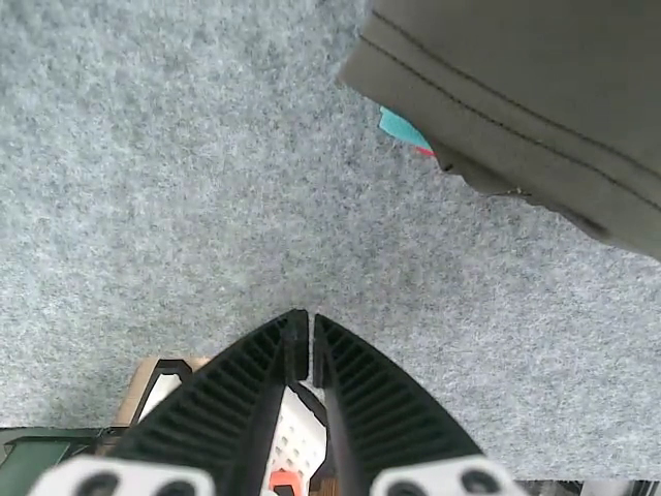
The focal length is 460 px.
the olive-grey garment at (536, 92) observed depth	13cm
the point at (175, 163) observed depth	20cm
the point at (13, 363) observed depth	25cm
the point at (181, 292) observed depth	23cm
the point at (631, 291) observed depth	22cm
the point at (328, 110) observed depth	18cm
